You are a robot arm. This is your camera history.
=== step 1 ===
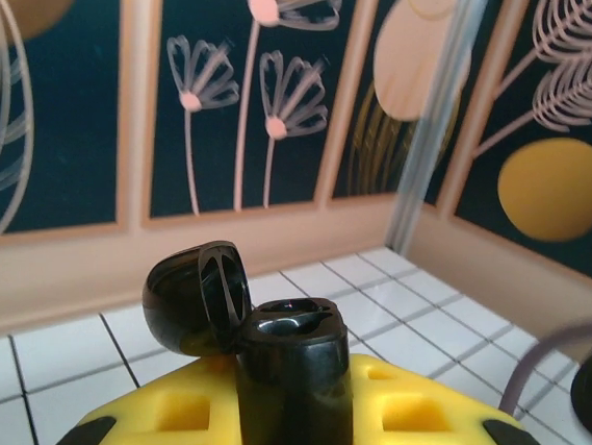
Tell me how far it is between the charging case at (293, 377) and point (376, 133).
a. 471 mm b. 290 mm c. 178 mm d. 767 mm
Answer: d. 767 mm
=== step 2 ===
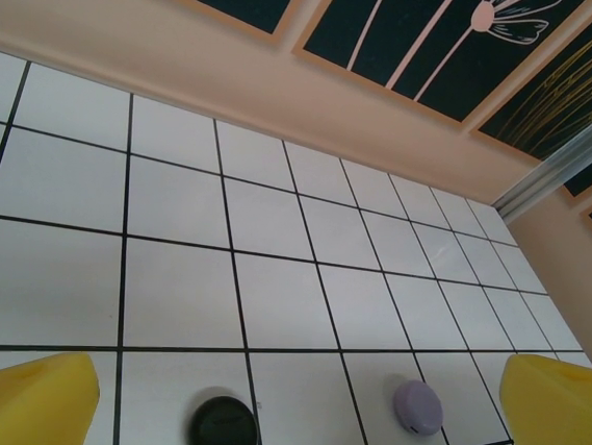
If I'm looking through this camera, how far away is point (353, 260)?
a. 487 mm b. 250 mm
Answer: a. 487 mm
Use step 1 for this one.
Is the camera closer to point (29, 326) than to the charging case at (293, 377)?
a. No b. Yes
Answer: a. No
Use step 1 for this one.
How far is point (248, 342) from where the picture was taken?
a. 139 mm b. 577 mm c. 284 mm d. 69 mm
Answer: d. 69 mm
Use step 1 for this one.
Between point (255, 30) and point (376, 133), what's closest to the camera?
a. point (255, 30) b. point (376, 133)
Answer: a. point (255, 30)
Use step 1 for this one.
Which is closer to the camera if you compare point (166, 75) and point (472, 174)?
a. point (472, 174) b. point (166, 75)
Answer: b. point (166, 75)
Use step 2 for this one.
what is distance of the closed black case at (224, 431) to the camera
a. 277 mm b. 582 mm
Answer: a. 277 mm
